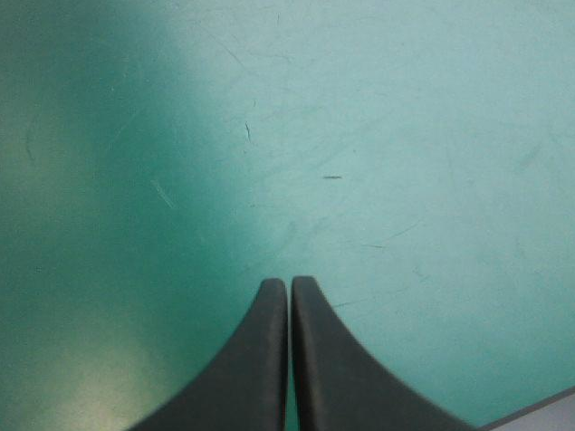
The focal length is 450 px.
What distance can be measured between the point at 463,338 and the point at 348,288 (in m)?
0.056

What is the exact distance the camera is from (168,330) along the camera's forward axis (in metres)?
0.206

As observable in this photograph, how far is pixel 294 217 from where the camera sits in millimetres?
220

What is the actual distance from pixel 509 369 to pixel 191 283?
149 millimetres

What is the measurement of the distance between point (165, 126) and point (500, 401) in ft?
0.667

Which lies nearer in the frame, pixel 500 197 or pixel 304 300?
pixel 304 300

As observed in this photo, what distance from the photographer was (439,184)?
22.6 cm

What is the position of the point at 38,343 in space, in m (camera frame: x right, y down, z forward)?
(-0.110, 0.057, 0.203)

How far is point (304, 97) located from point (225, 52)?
1.95 inches

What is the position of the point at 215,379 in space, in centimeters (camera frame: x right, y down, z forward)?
(-1.1, 2.6, 7.4)

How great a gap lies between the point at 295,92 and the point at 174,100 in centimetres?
6.4

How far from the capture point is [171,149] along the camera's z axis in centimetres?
22.5

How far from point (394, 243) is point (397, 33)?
4.63 inches

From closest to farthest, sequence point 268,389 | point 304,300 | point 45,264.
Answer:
1. point 268,389
2. point 304,300
3. point 45,264

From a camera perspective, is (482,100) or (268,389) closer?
(268,389)

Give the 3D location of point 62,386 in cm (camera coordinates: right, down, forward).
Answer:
(-9.7, 7.4, 20.0)

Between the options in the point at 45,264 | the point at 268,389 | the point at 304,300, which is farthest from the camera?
the point at 45,264

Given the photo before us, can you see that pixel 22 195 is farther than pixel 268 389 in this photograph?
Yes

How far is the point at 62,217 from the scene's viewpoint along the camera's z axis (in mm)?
216

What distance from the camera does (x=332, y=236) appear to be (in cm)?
21.8

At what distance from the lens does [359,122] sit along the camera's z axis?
0.233 metres

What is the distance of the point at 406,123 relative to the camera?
0.766 feet

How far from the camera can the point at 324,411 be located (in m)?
0.064
